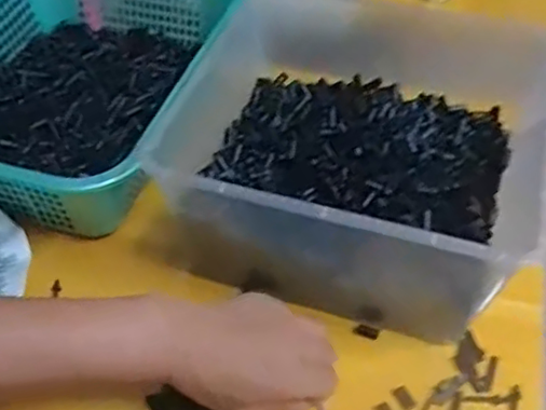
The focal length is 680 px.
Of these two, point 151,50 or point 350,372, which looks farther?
point 151,50

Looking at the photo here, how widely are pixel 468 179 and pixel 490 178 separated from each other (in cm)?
2.1

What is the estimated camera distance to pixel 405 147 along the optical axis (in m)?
0.663

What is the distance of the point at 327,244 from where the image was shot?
55.4 centimetres

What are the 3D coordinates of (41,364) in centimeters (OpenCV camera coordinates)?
(-14.7, 10.1, 42.0)

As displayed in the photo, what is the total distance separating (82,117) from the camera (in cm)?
70.0

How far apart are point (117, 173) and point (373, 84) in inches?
11.73

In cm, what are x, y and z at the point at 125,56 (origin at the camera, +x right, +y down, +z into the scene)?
(-16.9, -17.0, 79.0)

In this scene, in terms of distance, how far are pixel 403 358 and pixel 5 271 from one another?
353mm

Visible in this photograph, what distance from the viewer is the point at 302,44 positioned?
77.6cm

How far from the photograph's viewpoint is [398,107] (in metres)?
0.702

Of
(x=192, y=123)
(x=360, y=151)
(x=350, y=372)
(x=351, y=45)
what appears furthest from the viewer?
(x=351, y=45)

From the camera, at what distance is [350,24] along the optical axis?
2.548 ft

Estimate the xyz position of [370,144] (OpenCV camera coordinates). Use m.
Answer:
(0.092, -0.057, 0.670)

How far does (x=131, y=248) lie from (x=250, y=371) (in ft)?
0.807

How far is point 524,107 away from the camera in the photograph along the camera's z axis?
28.20 inches

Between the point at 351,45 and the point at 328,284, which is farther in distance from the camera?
the point at 351,45

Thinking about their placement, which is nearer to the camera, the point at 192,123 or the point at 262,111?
the point at 192,123

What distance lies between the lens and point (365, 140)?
67.6 cm

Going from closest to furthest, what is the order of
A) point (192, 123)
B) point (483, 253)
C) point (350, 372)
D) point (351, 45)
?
point (483, 253)
point (350, 372)
point (192, 123)
point (351, 45)

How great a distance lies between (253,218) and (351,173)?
160 millimetres

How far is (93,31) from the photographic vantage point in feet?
2.793

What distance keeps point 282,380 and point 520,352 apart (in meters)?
0.228
